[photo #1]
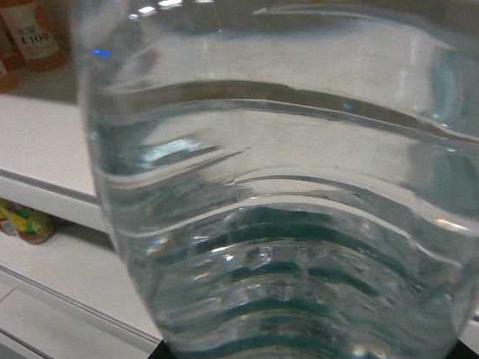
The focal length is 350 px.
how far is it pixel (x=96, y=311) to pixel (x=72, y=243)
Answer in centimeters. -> 17.9 centimeters
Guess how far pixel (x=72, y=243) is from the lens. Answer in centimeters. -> 67.5 centimeters
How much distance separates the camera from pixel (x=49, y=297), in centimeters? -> 60.2 centimeters
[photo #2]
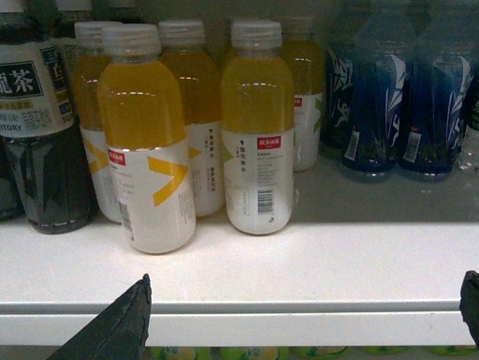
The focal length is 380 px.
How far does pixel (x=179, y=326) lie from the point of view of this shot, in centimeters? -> 28.7 centimeters
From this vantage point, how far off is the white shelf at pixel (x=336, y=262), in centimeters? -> 31.5 centimeters
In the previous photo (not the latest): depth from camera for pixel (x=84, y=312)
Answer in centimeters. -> 56.5 centimeters
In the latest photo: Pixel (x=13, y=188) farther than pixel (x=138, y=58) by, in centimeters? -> 11.1 centimeters
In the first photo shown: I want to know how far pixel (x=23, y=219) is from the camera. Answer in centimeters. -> 64.2 centimeters
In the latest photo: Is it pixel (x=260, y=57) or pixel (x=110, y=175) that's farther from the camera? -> pixel (x=110, y=175)
